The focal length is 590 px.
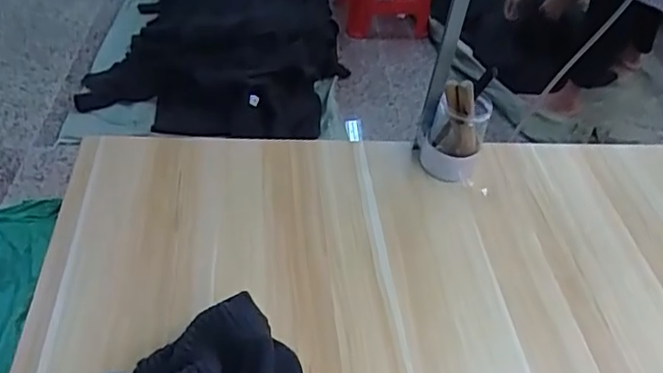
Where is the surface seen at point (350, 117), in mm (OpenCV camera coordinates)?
(72, -263, 2266)

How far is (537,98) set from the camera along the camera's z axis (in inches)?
87.48

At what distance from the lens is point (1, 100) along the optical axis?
193.2 cm

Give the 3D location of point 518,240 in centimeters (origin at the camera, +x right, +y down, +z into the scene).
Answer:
(24.5, 7.0, 77.5)

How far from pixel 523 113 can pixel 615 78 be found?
26.77 inches

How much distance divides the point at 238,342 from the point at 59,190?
1.37 metres

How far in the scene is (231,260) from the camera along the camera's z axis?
2.647ft

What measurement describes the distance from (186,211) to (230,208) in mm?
63

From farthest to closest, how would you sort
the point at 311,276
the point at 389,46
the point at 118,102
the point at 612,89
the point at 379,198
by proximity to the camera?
the point at 389,46 → the point at 612,89 → the point at 118,102 → the point at 379,198 → the point at 311,276

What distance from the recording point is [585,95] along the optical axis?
7.873 feet

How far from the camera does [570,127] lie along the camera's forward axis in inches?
84.65

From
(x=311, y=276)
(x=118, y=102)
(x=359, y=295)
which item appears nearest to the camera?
(x=359, y=295)

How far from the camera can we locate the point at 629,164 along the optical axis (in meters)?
0.91

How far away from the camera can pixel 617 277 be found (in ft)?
2.39

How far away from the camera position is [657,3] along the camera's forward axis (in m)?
1.98

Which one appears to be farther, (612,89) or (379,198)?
(612,89)

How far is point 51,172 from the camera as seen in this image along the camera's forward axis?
1748 mm

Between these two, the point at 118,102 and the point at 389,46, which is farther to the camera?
the point at 389,46

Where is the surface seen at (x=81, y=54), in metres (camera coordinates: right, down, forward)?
(-0.971, -0.512, 2.297)

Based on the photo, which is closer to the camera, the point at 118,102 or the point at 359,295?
the point at 359,295

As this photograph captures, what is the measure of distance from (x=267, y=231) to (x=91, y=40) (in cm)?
176.3

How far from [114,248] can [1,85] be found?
154.0 centimetres

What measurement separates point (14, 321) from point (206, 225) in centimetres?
80.4
